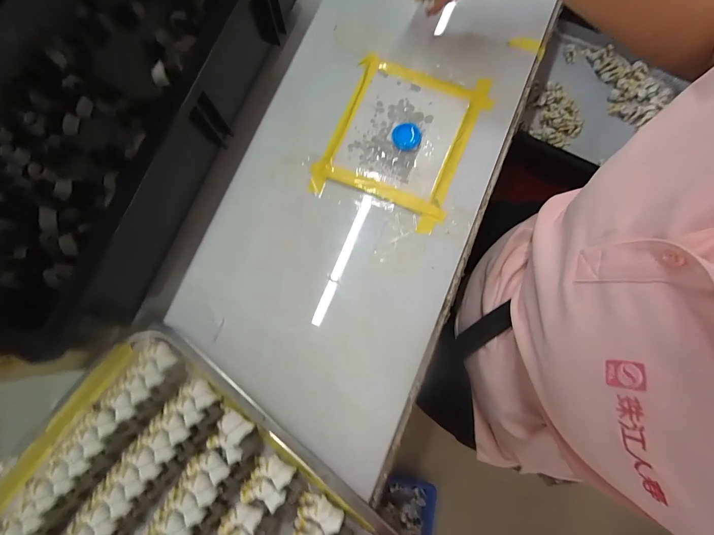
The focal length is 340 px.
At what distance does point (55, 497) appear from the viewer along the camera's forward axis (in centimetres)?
28.2

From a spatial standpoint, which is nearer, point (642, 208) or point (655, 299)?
point (655, 299)

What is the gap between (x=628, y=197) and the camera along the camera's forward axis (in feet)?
0.740

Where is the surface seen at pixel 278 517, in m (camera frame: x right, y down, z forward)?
(-0.064, 0.206, 0.277)

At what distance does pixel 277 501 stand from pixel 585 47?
837 millimetres

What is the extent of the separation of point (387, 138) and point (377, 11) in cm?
17.3

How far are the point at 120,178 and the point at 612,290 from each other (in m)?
0.397

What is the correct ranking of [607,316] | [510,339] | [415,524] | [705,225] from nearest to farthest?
[705,225] < [607,316] < [510,339] < [415,524]

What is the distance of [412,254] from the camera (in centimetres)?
33.8

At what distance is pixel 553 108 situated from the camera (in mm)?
600

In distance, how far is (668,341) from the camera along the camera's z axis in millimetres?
179

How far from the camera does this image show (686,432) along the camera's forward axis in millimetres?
165

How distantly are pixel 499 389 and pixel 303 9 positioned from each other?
0.490 meters

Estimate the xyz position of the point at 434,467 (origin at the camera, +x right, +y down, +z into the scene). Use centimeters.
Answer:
(23.6, 60.7, 102.4)

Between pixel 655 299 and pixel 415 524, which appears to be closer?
pixel 655 299

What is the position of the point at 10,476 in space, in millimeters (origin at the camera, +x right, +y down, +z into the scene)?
(-298, 180, 291)

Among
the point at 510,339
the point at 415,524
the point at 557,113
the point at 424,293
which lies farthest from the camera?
the point at 415,524

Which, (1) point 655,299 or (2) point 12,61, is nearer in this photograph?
(1) point 655,299

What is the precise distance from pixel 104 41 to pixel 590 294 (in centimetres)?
53.0

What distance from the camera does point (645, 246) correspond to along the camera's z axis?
0.647ft

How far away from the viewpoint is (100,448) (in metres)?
0.289

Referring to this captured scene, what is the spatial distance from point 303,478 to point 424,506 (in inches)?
34.40

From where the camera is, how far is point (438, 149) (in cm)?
35.0
